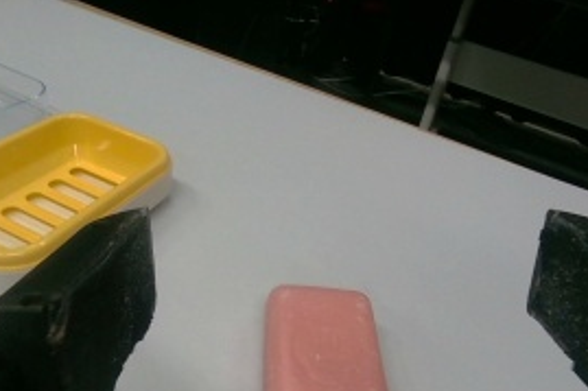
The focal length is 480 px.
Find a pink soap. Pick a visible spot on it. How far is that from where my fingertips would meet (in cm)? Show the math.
Where the fingertips would meet: pixel (331, 241), depth: about 11.2 cm
Pink soap: pixel (326, 385), depth: about 19.6 cm
Ahead = object depth - fingertip depth = 19.6 - 11.2 = 8.4 cm
Right of the fingertips: about 0.5 cm
Down from the fingertips: about 6.5 cm
Distance = sqrt(ahead^2 + right^2 + down^2) = sqrt(8.4^2 + 0.5^2 + 6.5^2) = 10.6 cm
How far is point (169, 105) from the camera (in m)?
0.427
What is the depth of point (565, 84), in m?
1.592
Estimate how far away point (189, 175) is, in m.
0.348
